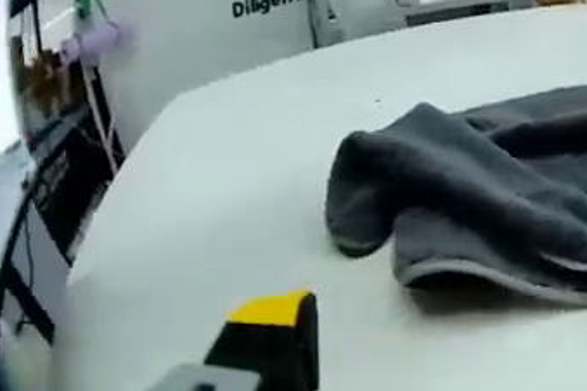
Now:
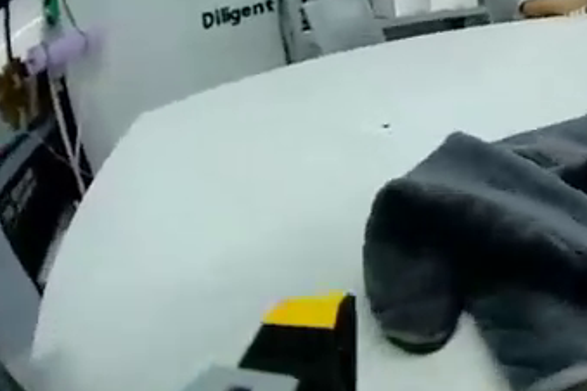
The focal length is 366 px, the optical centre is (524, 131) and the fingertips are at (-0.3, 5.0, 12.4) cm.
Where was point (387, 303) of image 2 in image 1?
[335, 217]
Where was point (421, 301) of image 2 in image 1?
[359, 216]
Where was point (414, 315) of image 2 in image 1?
[353, 226]
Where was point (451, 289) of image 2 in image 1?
[378, 211]
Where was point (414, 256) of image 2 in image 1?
[357, 187]
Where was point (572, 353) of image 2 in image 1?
[437, 258]
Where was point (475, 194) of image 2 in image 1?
[405, 142]
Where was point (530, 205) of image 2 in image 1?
[452, 155]
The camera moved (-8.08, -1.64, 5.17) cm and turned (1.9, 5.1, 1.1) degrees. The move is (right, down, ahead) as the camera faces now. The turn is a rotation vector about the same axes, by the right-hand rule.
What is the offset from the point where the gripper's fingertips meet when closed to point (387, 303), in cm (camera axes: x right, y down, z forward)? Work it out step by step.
Match in image 1: (335, 217)
Lens distortion: too large to triangulate
Depth: about 15.9 cm
Right of the camera: about -6.9 cm
Down from the camera: about 8.6 cm
From the fingertips = (right, down, depth) - fingertips = (-6.9, 8.6, 15.9) - (-0.3, 5.0, 12.4) = (-6.6, 3.6, 3.5) cm
Is that point where the fingertips would close? no
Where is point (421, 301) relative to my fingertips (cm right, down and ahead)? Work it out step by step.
Match in image 1: (359, 216)
Lens distortion: too large to triangulate
Depth: about 16.2 cm
Right of the camera: about -5.1 cm
Down from the camera: about 8.4 cm
From the fingertips = (right, down, depth) - fingertips = (-5.1, 8.4, 16.2) - (-0.3, 5.0, 12.4) = (-4.8, 3.4, 3.8) cm
Is that point where the fingertips would close? no
